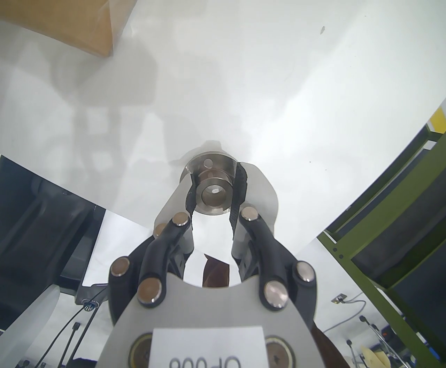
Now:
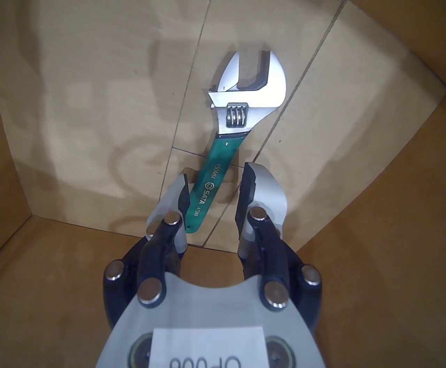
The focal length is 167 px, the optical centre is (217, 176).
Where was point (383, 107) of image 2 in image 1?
out of view
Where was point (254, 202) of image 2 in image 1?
moved
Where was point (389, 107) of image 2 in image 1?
out of view
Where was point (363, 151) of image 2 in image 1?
out of view
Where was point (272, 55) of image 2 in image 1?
out of view
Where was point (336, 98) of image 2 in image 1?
out of view
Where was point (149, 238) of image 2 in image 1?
on the gripper
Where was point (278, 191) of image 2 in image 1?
moved
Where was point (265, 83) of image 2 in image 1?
out of view
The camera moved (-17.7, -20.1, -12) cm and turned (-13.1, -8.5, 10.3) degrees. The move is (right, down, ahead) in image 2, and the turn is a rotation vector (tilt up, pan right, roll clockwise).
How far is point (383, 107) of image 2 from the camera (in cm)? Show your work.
Match in image 1: out of view, so can't triangulate
Estimated depth ≈ 10.5 cm
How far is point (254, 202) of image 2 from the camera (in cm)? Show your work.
Match in image 1: it moved, so can't triangulate
Estimated depth ≈ 9.2 cm
